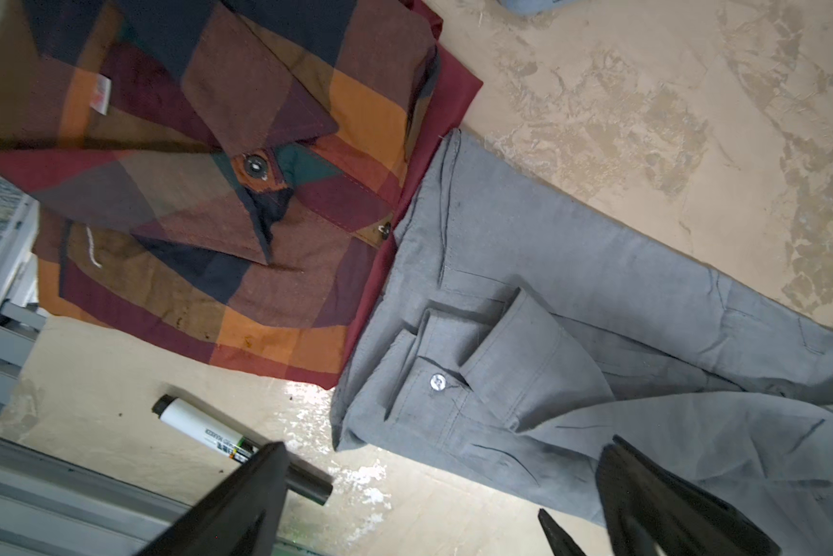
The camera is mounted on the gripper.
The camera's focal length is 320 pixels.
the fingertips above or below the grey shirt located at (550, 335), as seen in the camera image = below
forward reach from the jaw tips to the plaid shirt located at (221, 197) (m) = 0.138
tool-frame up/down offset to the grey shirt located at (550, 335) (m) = 0.071 down
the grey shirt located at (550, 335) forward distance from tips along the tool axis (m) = 0.157
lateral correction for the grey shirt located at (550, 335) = right
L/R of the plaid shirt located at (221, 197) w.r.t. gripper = left
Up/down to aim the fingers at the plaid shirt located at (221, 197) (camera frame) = up
